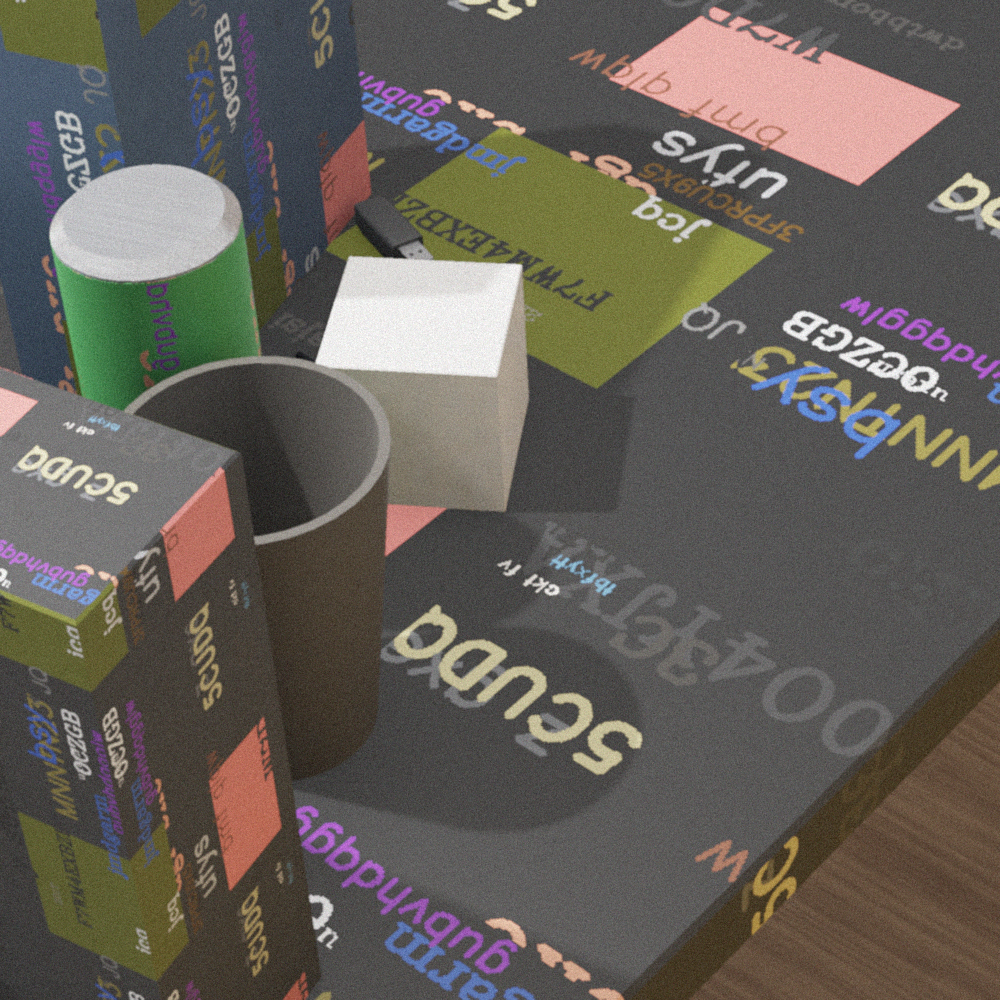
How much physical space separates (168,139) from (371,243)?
5.46 inches

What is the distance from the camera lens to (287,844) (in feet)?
2.00

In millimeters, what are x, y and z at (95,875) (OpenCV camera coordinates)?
(-90, 84, 554)

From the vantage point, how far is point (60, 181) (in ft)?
2.50

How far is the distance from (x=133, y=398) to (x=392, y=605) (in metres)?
0.11

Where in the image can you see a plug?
(389, 230)

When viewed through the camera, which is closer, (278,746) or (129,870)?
(129,870)

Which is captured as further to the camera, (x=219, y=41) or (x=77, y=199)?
(x=219, y=41)

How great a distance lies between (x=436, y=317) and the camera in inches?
30.31

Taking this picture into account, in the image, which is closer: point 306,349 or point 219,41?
point 219,41

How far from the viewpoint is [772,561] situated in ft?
2.50

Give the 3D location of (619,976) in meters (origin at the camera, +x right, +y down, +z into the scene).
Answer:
(0.031, 0.125, 0.649)

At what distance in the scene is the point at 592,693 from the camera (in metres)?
0.72

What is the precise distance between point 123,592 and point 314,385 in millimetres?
186

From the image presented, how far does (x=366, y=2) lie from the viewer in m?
1.02

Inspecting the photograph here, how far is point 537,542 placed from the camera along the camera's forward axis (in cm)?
77.4

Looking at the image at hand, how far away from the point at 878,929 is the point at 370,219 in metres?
0.89

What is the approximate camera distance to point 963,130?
36.66 inches
